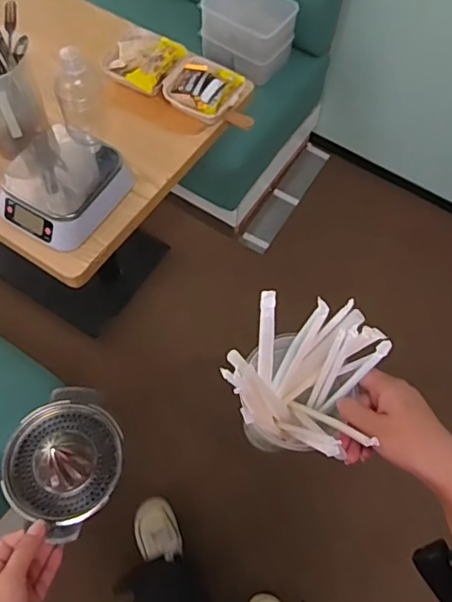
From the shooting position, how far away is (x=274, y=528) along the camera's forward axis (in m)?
1.41

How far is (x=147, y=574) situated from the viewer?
1.35 meters

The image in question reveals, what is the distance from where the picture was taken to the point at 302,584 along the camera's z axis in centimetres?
135.5

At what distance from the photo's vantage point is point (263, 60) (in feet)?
4.74

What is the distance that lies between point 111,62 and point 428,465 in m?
0.96

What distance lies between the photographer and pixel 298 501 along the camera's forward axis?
4.663ft

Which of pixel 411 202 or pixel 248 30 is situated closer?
pixel 248 30

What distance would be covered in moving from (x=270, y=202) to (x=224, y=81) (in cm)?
84.1

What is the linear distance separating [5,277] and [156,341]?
569mm

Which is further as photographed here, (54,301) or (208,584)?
(54,301)

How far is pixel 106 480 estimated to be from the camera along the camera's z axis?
57.5 centimetres

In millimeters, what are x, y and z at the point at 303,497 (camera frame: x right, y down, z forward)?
(207, 529, 1425)

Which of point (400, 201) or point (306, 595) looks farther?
point (400, 201)

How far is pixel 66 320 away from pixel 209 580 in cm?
87.3

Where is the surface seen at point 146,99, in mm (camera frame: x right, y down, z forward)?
(-164, -413, 1086)

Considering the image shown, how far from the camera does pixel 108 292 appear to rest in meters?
1.64

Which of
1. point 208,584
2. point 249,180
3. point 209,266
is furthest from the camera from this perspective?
point 209,266

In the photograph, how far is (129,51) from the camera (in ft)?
3.53

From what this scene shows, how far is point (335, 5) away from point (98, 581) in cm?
160.6

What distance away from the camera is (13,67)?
0.86 m

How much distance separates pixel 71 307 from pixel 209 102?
0.83 metres

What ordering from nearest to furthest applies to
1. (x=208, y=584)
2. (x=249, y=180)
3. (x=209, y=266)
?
(x=208, y=584), (x=249, y=180), (x=209, y=266)

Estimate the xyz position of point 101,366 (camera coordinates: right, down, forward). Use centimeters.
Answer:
(-37.7, 20.0, 159.9)
